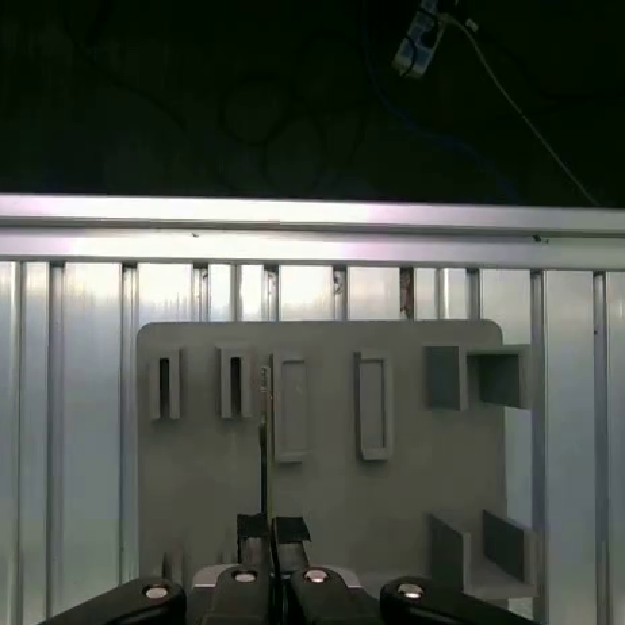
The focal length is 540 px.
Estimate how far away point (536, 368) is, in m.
0.315
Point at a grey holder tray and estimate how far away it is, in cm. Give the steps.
Pixel: (388, 413)
Edges: (138, 462), (503, 459)
Size in pixels = √((503 − 138)² + (462 − 459)²) = 365 px
Physical size ≈ 20.6 cm
Depth = focal length × physical size / size in pixels = 540 × 20.6 / 365 = 30.5 cm
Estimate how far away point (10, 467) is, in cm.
29.1
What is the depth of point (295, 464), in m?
0.294
